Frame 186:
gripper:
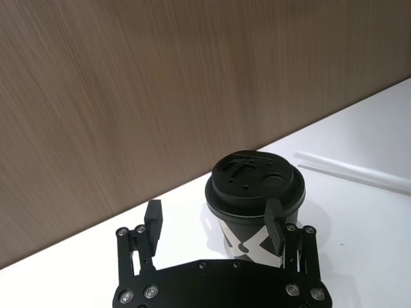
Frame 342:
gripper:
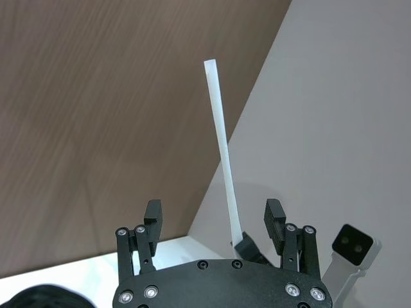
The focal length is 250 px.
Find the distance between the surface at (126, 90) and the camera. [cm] around 35.9 cm
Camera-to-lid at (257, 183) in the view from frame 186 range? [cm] around 20.0 cm
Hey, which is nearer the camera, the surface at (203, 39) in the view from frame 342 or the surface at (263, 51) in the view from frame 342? the surface at (203, 39) in the view from frame 342
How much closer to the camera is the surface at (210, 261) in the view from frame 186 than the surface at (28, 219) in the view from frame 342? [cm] 21.8 cm
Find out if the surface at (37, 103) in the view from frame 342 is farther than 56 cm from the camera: no
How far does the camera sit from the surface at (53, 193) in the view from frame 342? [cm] around 33.4 cm
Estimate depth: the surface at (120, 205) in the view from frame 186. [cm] around 39.5 cm
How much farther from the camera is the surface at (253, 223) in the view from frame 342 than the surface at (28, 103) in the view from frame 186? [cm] 40.9 cm
